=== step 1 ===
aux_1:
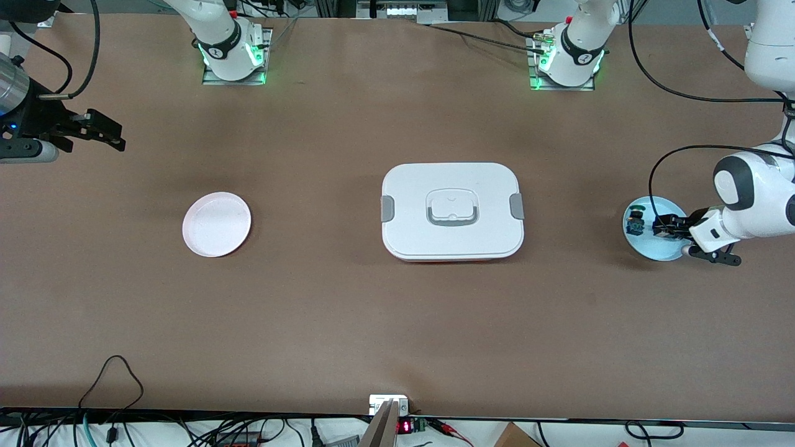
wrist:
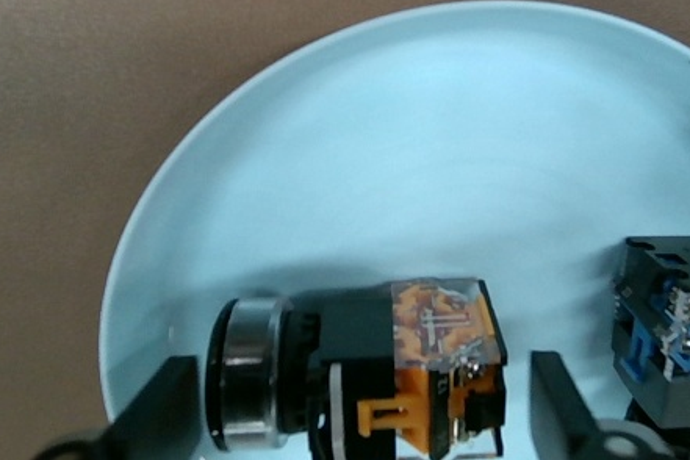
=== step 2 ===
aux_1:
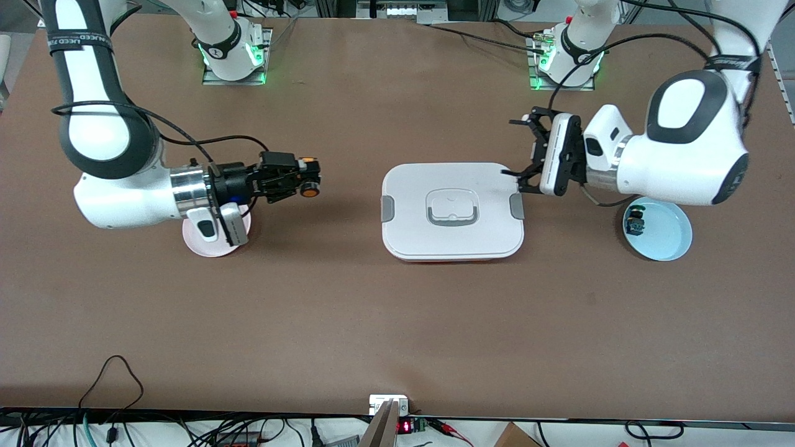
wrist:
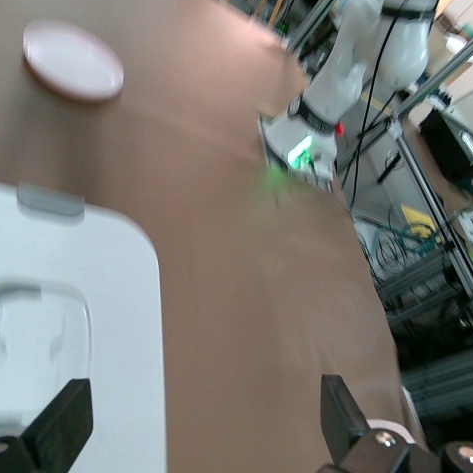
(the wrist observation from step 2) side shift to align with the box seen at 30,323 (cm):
left 17
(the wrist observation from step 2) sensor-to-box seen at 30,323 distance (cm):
34
